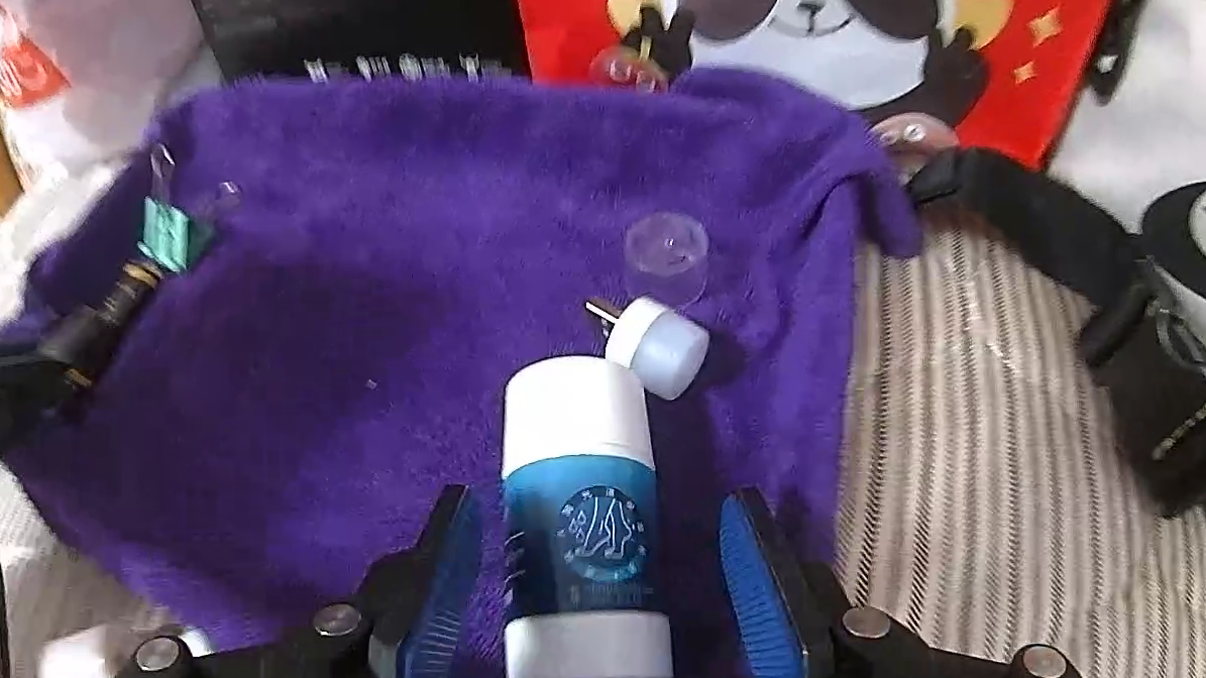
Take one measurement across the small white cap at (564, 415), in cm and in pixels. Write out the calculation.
True span ≈ 3.4 cm
Opposite edges: (504, 418), (645, 411)
Apparent span = √((645 − 504)² + (418 − 411)²) = 141 px
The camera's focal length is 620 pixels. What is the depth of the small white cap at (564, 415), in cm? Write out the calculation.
Depth = focal length × true span ÷ apparent span = 620 × 3.4 ÷ 141 = 15.0 cm
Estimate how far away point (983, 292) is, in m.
0.198
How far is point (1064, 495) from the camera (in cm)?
15.1
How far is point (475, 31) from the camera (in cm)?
25.5
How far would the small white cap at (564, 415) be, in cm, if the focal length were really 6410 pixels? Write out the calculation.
Depth = focal length × true span ÷ apparent span = 6410 × 3.4 ÷ 141 = 154.6 cm
